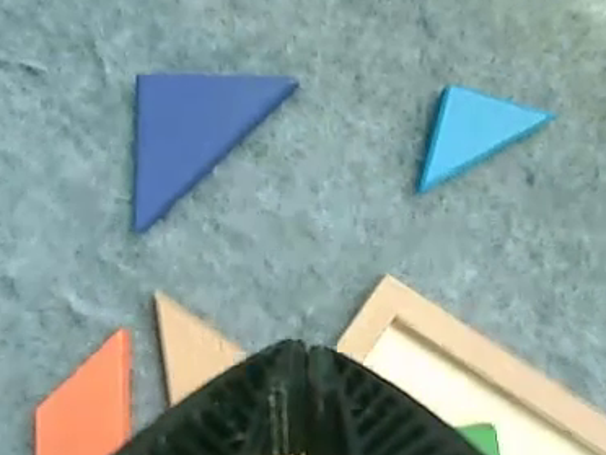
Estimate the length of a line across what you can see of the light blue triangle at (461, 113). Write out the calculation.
Actual span ≈ 2.4 cm
Endpoints: (447, 86), (486, 158)
Apparent span = √((486 - 447)² + (158 - 86)²) = 82 px
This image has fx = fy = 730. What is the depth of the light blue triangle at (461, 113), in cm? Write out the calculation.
Depth = focal length × actual span / apparent span = 730 × 2.4 / 82 = 21.4 cm
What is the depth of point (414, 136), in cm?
22.6
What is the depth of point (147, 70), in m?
0.222
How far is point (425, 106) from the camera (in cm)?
22.6
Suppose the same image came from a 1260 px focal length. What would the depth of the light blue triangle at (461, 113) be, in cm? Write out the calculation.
Depth = focal length × actual span / apparent span = 1260 × 2.4 / 82 = 36.9 cm
